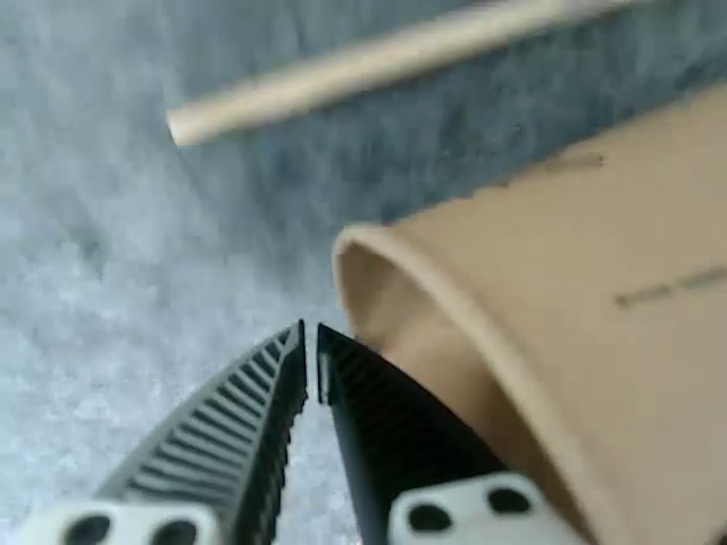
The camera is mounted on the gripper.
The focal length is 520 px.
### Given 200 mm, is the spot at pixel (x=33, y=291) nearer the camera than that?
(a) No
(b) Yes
b

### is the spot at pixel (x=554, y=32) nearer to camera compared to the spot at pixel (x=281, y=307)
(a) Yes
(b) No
a

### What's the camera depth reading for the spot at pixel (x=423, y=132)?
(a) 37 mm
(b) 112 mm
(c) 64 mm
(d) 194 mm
b

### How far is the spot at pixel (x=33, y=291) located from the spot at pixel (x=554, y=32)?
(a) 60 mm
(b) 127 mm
b

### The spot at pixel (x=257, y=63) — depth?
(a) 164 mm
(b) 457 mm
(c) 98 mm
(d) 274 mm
c

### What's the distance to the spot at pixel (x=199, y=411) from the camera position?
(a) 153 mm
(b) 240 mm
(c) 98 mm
c

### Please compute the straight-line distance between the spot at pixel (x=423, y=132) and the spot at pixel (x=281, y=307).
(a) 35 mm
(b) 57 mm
b

